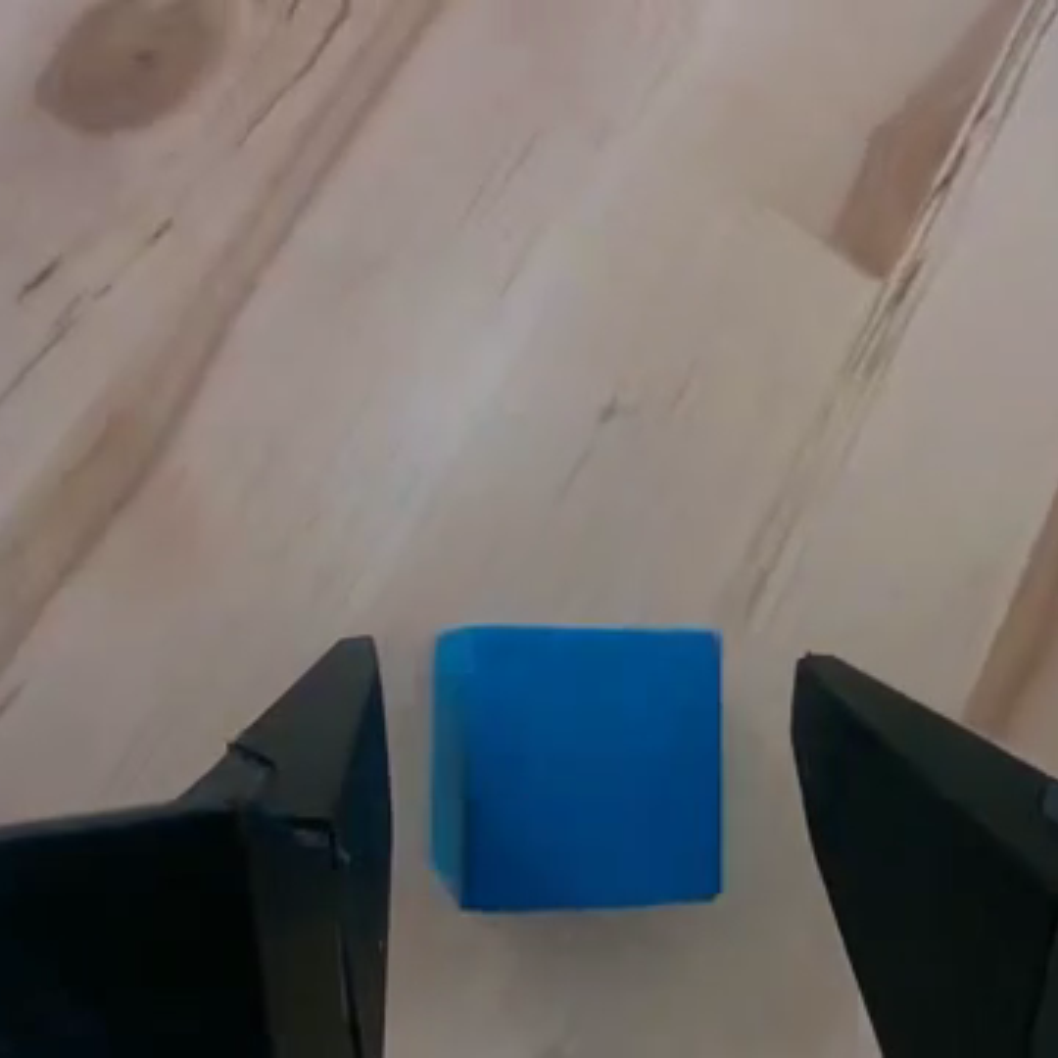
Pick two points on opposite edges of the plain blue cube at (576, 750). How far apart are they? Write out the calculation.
Real size ≈ 3.2 cm
Endpoints: (576, 624), (576, 909)
Apparent size = 909 − 624 = 285 px
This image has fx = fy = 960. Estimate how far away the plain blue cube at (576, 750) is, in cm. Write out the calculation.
Depth = focal length × real size ÷ apparent size = 960 × 3.2 ÷ 285 = 10.8 cm
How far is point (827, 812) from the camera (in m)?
0.094
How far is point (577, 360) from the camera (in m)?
0.143
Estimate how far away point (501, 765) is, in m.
0.108
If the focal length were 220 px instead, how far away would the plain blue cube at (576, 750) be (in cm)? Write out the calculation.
Depth = focal length × real size ÷ apparent size = 220 × 3.2 ÷ 285 = 2.5 cm
